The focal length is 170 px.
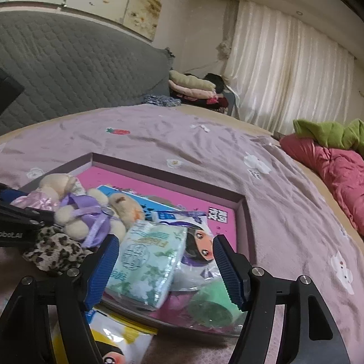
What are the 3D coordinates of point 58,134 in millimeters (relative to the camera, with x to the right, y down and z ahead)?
(-355, -144, 398)

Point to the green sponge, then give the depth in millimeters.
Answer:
[212, 308], 99 millimeters

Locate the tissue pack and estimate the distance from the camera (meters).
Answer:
[148, 260], 0.122 meters

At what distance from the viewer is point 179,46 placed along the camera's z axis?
2035 mm

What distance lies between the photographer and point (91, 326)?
0.079 metres

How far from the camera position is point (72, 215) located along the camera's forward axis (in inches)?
4.94

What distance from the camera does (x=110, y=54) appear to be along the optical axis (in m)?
0.753

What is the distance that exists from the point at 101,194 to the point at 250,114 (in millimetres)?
2778

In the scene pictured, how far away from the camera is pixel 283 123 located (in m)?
2.275

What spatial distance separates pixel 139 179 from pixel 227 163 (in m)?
0.241

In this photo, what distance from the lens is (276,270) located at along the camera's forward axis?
0.592 feet

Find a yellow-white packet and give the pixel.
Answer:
(114, 341)

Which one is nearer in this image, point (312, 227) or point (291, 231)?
point (291, 231)

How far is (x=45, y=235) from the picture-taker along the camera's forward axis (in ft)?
0.319

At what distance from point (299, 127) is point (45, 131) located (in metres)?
1.132

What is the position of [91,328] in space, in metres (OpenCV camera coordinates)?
(-0.064, 0.106, 0.078)

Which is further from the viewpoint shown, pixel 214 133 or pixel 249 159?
pixel 214 133

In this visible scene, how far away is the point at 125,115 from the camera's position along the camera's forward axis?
0.664 meters

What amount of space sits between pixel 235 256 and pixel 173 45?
2.647 metres

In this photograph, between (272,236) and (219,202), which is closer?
(272,236)
